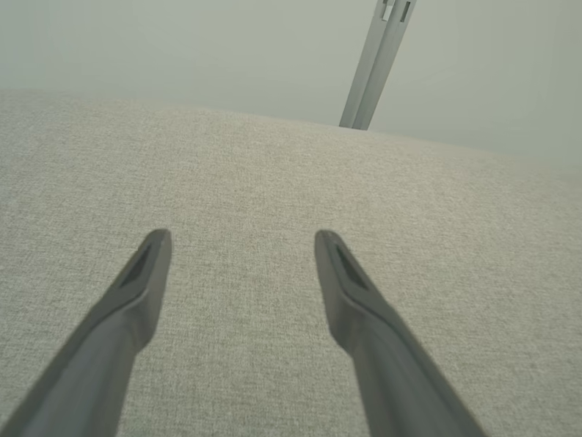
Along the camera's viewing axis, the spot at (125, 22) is 0.641 metres out.
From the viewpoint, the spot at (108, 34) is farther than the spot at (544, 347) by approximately 0.411 metres.
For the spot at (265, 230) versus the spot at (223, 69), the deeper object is the spot at (223, 69).
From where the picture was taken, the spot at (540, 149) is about 0.924 metres away.
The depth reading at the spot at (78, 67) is 0.674 metres.
